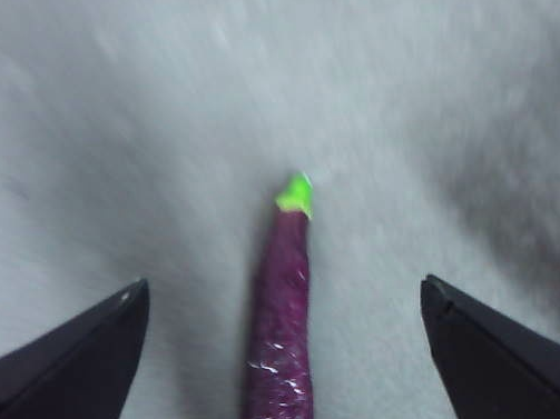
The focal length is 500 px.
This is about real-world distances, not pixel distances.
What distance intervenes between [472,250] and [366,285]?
0.08 m

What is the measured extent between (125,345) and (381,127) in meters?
0.29

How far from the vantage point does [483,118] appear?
0.38 m

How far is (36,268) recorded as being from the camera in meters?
0.32

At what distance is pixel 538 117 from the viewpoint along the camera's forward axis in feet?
1.24

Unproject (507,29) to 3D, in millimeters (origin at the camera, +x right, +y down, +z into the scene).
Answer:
(183, -146, 402)

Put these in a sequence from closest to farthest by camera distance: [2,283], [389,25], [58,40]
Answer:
1. [2,283]
2. [58,40]
3. [389,25]

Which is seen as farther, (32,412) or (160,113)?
(160,113)

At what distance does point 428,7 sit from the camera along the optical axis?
40.6cm

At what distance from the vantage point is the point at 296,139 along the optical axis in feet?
1.18

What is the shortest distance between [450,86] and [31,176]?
12.07 inches

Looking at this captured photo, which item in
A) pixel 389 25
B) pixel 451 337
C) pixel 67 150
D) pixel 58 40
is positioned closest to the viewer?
pixel 451 337

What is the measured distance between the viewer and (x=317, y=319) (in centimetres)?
32.2

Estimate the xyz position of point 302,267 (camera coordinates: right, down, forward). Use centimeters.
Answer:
(1.3, 3.5, 30.6)

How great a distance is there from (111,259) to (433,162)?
230 mm

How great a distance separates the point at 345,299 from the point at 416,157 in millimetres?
116

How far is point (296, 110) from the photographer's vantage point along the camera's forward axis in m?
0.37

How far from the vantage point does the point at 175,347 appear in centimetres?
31.1

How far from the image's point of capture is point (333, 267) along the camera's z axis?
33.3 centimetres

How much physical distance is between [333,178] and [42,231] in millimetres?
194

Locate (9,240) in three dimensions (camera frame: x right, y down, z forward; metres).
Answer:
(-0.171, 0.020, 0.325)

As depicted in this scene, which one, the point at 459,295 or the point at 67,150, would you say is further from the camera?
the point at 67,150

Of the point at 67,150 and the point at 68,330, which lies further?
the point at 67,150
